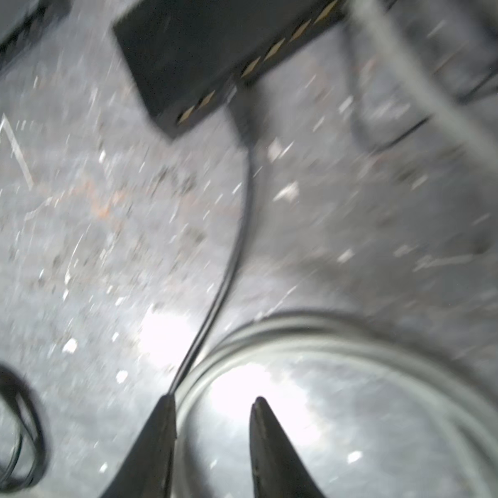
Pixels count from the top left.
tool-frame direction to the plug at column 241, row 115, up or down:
up
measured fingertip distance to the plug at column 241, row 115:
146 mm
